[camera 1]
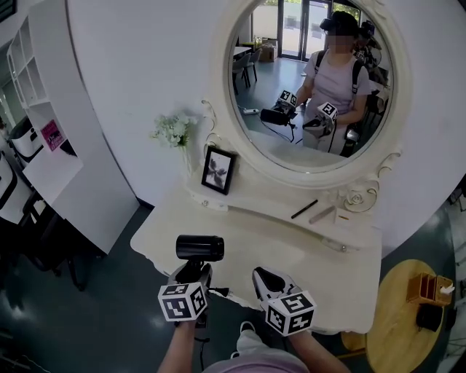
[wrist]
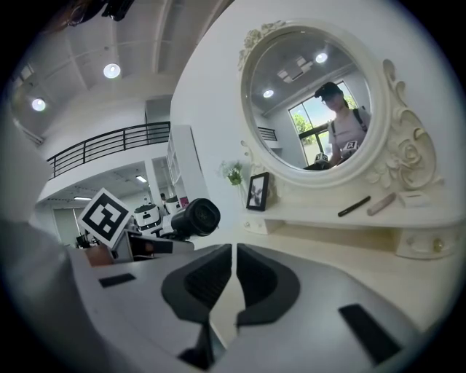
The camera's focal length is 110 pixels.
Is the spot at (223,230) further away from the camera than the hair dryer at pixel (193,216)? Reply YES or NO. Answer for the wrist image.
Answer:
YES
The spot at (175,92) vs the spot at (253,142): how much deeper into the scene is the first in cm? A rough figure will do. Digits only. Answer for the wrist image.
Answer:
131
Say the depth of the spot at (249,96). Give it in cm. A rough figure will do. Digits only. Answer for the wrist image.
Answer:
43
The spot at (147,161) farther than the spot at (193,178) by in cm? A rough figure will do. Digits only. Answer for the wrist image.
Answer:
135
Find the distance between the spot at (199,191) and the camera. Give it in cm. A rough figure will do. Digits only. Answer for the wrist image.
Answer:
128
